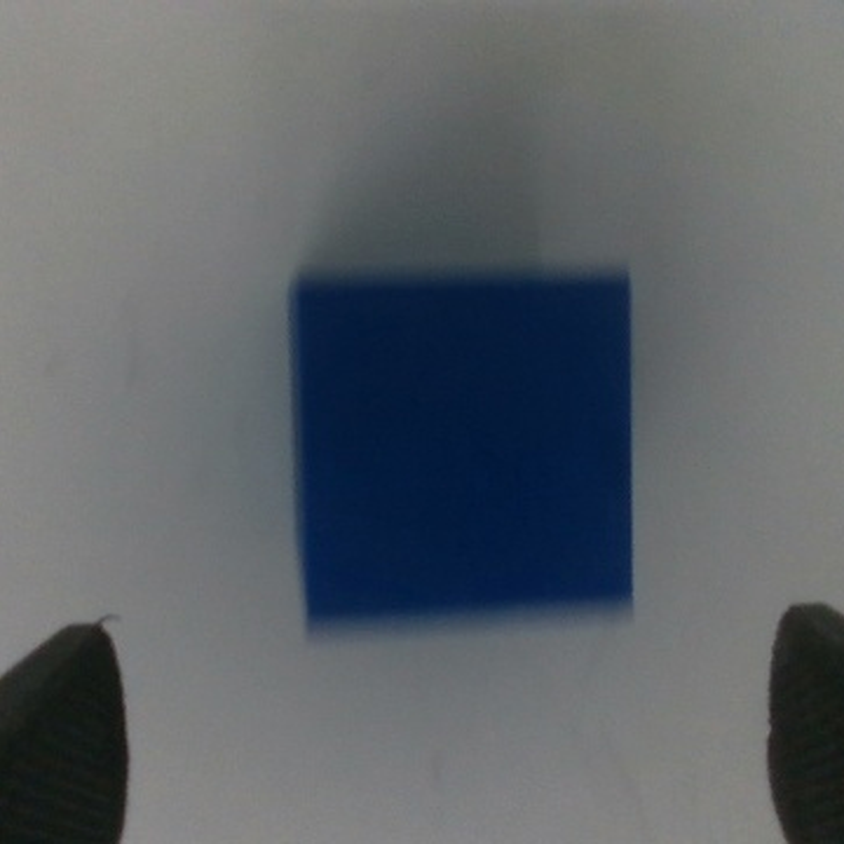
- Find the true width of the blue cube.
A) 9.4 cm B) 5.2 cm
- B
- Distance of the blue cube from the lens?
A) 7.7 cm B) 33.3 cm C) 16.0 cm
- C
